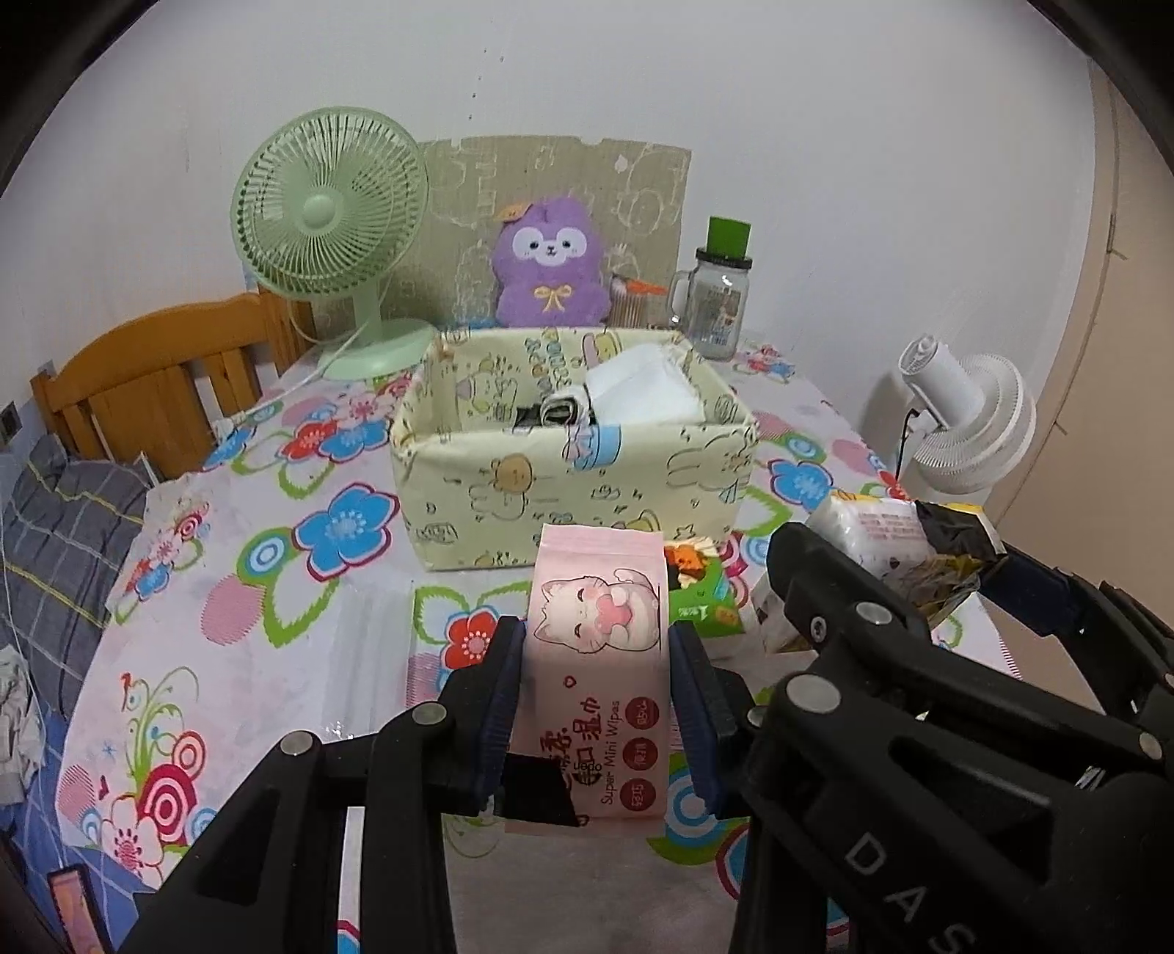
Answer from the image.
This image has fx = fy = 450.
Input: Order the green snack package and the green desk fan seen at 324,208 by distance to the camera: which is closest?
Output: The green snack package.
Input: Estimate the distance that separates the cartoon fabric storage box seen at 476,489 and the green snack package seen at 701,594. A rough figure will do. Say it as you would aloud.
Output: Five inches.
